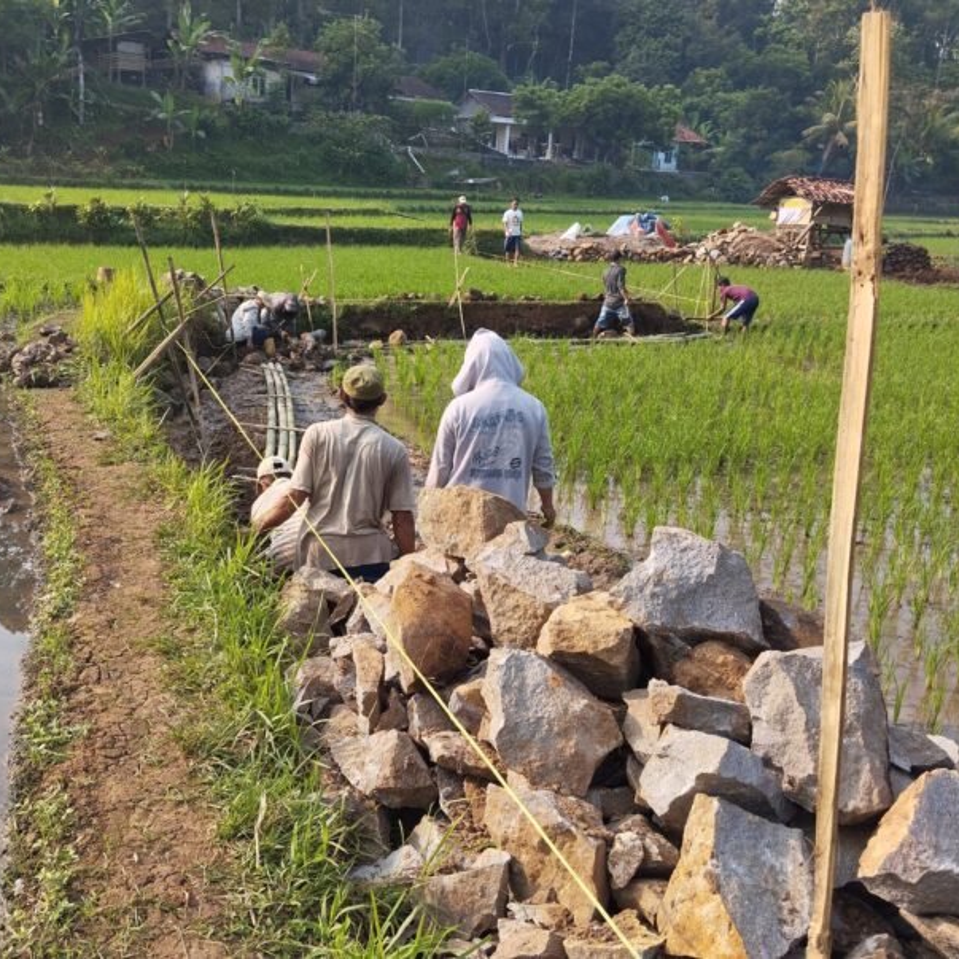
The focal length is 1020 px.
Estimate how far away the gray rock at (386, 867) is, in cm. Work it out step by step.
Edges: (352, 882), (417, 850)
True size ≈ 18.6 cm
Size in the image = √((417 - 352)² + (882 - 850)²) = 72 px
Depth = focal length × true size / size in the image = 1020 × 18.6 / 72 = 263.5 cm
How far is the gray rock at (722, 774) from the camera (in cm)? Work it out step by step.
Edges: (636, 793), (784, 794)
True size ≈ 34.6 cm
Size in the image = √((784 - 636)² + (794 - 793)²) = 148 px
Depth = focal length × true size / size in the image = 1020 × 34.6 / 148 = 238.5 cm
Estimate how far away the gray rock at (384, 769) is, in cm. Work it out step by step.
Edges: (339, 769), (431, 769)
True size ≈ 26.4 cm
Size in the image = 431 - 339 = 92 px
Depth = focal length × true size / size in the image = 1020 × 26.4 / 92 = 292.7 cm
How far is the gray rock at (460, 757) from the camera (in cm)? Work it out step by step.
Edges: (437, 732), (485, 779)
True size ≈ 19.1 cm
Size in the image = √((485 - 437)² + (779 - 732)²) = 67 px
Depth = focal length × true size / size in the image = 1020 × 19.1 / 67 = 290.8 cm
